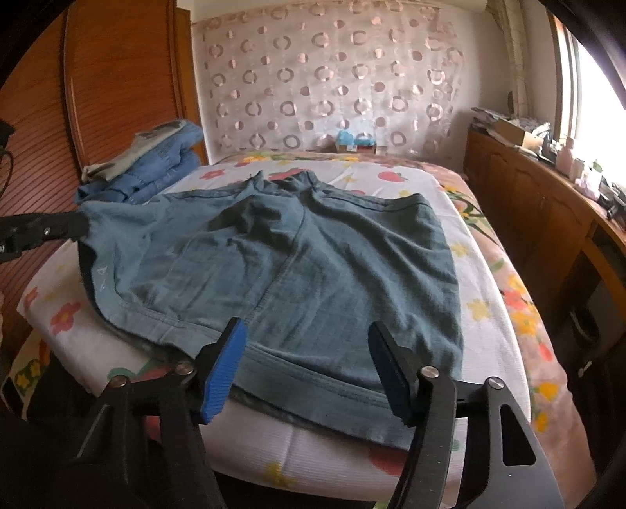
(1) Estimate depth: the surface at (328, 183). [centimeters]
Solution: Around 35.5 centimeters.
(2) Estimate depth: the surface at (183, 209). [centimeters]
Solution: Around 30.5 centimeters.
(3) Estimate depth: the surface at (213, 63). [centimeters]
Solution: Around 152.6 centimeters.
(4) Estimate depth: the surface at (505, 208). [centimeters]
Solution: Around 114.3 centimeters.
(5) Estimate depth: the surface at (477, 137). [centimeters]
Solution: Around 139.3 centimeters.
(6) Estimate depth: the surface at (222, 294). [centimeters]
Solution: Around 18.4 centimeters.
